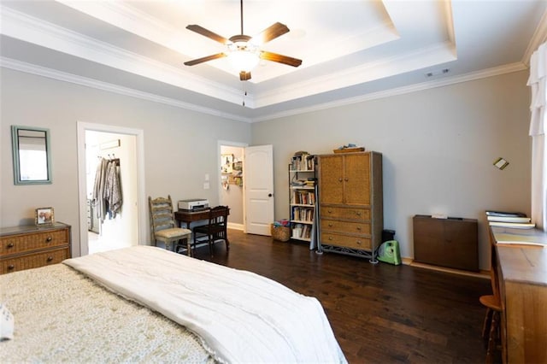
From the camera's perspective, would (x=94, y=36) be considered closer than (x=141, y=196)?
Yes

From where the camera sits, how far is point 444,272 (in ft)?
12.0

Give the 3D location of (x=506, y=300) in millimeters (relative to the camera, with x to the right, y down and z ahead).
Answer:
(1171, 595, 1336)

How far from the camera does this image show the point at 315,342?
50.6 inches

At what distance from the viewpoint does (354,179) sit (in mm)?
4176

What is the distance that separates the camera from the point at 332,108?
4969mm

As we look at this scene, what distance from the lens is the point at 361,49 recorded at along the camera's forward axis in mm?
3354

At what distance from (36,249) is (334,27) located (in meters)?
4.09

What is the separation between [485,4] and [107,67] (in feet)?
12.8

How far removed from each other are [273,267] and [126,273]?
8.36 ft

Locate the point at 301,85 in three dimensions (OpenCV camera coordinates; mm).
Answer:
(477, -1650, 4559)

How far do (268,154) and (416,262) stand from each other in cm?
343

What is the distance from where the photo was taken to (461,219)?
372cm

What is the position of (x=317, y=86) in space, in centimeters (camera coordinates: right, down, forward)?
(73, -157, 439)

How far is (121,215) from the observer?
4.98m

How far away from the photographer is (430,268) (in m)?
3.79

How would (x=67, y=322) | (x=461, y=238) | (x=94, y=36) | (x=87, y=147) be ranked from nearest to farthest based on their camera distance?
(x=67, y=322)
(x=94, y=36)
(x=461, y=238)
(x=87, y=147)

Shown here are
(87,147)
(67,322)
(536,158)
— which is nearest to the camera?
(67,322)

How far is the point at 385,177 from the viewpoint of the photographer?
445 centimetres

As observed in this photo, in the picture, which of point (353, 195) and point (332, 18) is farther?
point (353, 195)

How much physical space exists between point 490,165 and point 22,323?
4.80 metres

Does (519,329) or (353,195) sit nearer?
(519,329)

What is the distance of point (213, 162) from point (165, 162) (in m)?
1.01
